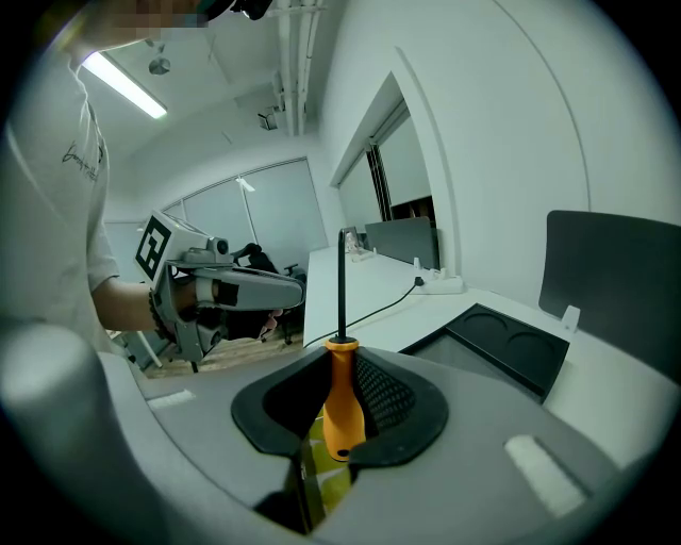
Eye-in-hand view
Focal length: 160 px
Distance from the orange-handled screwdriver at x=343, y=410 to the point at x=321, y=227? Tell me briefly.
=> roughly 275 cm
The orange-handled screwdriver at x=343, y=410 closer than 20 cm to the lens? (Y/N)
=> Y.
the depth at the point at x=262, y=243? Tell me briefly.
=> Depth: 254 cm.
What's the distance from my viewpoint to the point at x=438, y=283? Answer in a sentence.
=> Its depth is about 51 cm.
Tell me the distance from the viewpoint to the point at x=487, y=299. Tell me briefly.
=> Close to 38 cm.
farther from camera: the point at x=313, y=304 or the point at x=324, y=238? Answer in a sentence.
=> I'd go with the point at x=324, y=238.
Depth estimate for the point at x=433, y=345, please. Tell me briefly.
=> Looks like 24 cm.
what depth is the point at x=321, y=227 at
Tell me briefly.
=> About 270 cm.
